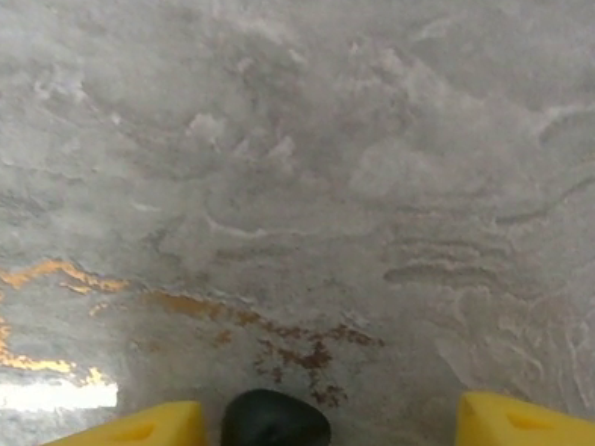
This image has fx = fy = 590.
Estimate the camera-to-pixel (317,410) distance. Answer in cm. 9.5
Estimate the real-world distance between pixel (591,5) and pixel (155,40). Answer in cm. 6.3
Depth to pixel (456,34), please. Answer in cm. 8.3
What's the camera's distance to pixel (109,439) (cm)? 7.9
